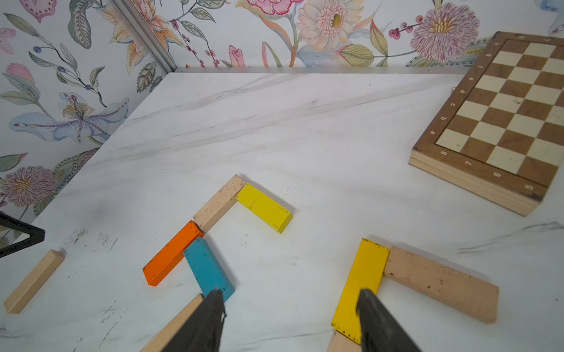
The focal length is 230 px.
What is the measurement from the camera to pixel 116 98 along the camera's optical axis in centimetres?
64.1

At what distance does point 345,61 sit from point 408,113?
194 millimetres

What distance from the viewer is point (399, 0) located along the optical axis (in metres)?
0.363

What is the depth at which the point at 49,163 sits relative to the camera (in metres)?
0.562

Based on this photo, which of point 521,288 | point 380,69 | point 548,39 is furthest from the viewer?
point 380,69

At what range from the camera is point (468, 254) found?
0.229 m

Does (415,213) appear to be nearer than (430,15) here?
Yes

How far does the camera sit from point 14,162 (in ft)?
1.694

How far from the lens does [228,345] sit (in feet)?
0.845

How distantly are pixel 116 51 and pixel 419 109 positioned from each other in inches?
28.81

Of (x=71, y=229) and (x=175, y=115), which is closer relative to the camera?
(x=71, y=229)

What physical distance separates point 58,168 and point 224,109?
44.4cm

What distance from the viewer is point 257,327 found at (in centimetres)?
25.7

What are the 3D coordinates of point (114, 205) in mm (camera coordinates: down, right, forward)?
(53, -317, 446)

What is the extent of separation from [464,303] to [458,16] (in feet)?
1.253

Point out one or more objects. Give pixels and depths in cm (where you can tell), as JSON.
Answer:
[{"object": "yellow stem", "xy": [360, 286]}, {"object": "beige top bar", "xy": [440, 284], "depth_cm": 21.3}]

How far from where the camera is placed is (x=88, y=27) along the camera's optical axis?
0.556 meters

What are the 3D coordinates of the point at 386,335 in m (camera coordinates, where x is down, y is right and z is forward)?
(0.047, 0.033, 0.072)
